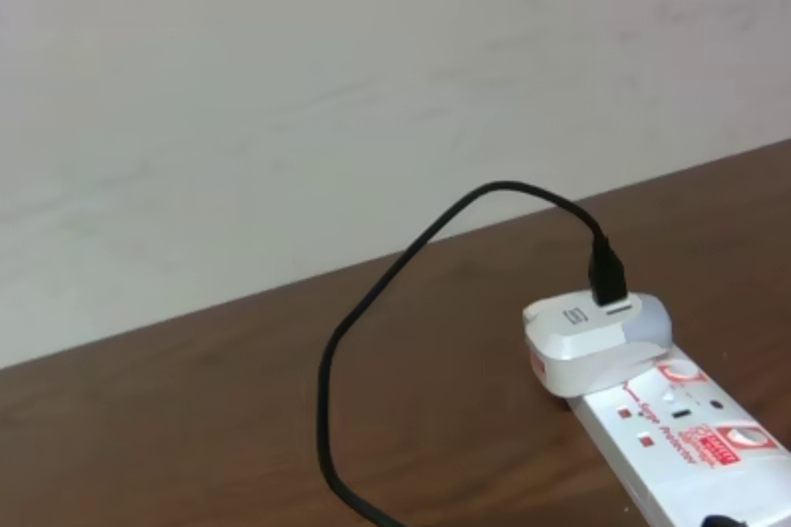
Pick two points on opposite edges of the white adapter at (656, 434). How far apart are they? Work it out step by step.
Physical span ≈ 6.0 cm
Edge pixels: (616, 471), (714, 383)
Span in pixels = √((714 − 616)² + (471 − 383)²) = 132 px
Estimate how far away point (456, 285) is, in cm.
50.0
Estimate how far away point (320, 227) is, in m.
0.59
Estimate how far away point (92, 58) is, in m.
0.51
